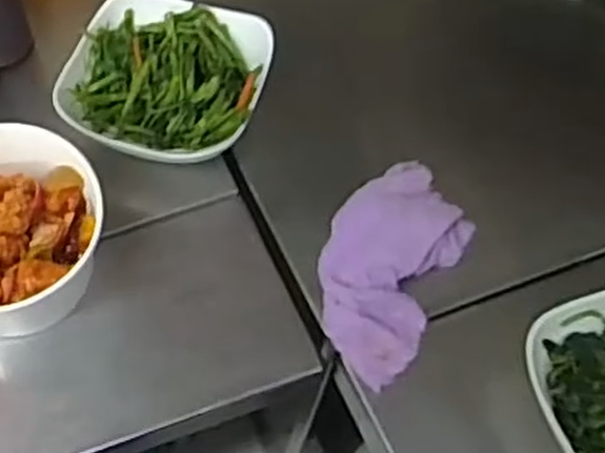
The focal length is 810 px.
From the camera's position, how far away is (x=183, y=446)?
1279mm

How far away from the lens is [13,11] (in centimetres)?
62.5

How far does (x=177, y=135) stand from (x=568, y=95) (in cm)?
37.6

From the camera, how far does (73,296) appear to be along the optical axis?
560 mm

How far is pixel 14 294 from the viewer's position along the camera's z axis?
49.6 cm

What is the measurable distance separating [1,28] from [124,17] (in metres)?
0.102

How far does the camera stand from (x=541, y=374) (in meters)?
0.540

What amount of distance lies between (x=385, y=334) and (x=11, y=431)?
0.258 m

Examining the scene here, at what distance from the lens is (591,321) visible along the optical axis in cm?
56.8

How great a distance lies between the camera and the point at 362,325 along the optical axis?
0.563 metres

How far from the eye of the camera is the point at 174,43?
2.019 feet

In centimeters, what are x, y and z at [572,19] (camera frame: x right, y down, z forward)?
(22.9, -18.3, 75.9)

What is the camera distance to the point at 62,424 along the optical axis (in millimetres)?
536

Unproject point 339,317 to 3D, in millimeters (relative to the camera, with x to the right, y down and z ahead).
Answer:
(21, 60, 566)

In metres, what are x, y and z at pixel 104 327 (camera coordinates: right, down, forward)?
(-0.147, 0.075, 0.590)
